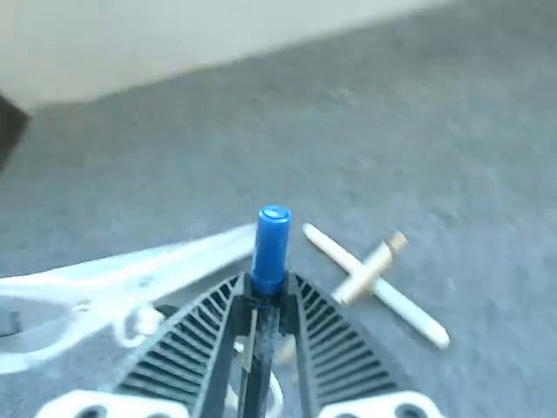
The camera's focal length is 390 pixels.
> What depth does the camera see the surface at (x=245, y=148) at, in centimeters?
43.9 cm
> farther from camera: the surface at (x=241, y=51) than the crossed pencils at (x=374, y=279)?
yes
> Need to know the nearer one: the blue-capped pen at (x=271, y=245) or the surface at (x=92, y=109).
the blue-capped pen at (x=271, y=245)
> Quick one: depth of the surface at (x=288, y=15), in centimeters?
45.3 cm
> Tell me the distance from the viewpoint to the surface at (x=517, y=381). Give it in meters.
0.243 m
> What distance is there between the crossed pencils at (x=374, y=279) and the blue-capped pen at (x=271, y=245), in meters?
0.194 m
